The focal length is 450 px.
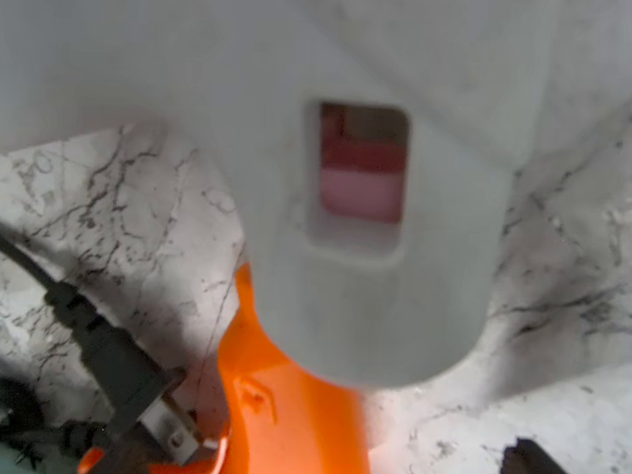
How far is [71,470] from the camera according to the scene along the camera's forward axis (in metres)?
0.147

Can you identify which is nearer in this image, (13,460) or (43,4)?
(43,4)

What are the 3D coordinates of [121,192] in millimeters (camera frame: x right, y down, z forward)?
(-48, -11, 112)

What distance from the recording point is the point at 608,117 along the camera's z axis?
7.5 centimetres

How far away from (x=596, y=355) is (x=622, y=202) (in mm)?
33

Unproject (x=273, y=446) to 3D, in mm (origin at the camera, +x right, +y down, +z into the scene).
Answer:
(-9, 41, 98)

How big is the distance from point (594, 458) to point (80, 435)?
0.146 m

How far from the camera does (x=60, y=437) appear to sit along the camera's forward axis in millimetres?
149

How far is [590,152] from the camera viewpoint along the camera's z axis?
3.09 inches

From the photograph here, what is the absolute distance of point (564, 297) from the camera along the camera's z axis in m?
0.092

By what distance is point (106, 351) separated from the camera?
0.121 meters

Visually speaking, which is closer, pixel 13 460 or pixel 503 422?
pixel 503 422

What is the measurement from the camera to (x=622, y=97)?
0.073 m

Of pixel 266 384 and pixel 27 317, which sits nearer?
pixel 266 384

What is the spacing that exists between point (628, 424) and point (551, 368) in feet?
0.069

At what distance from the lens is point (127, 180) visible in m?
0.110

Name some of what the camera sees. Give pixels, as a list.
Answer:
- blurred pale grey glue gun (184, 37)

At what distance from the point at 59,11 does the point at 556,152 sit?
3.26 inches
